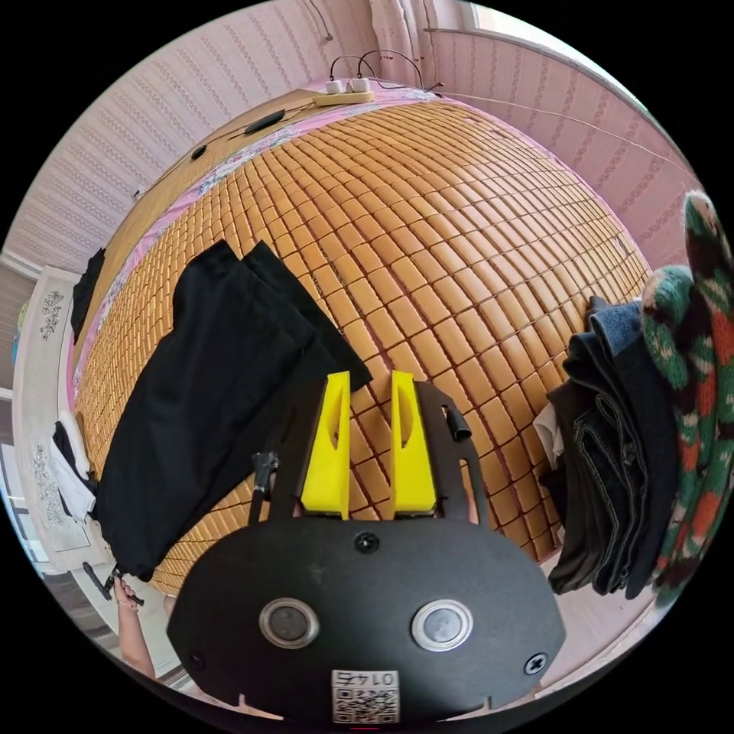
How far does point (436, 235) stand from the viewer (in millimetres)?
187

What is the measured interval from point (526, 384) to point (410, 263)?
0.15 metres

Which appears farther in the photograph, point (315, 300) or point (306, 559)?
point (315, 300)

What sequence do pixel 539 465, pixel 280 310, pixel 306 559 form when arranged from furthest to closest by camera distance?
pixel 280 310 > pixel 539 465 > pixel 306 559

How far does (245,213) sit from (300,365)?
0.908 ft

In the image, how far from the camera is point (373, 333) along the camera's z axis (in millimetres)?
183

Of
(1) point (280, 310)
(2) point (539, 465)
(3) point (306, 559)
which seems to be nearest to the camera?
(3) point (306, 559)

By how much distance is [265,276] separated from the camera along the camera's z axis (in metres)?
0.21

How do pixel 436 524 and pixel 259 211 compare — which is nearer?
pixel 436 524

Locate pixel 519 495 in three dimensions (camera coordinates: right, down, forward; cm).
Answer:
(13.3, 10.5, 14.3)

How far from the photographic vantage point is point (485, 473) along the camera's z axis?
0.15 metres

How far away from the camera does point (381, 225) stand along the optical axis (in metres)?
0.20

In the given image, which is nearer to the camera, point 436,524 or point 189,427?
point 436,524

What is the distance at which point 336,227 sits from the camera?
206mm

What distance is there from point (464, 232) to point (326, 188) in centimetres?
18.9

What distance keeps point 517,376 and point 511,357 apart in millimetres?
17

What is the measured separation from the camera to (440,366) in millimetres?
169

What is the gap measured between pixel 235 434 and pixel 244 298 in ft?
0.49

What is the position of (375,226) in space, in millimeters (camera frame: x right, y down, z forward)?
(7, -159, 199)

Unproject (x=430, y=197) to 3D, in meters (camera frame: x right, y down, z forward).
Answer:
(0.073, -0.209, 0.195)

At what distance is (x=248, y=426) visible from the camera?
19.0 centimetres

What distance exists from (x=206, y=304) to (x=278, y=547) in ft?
0.96

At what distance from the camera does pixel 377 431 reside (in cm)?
17.3
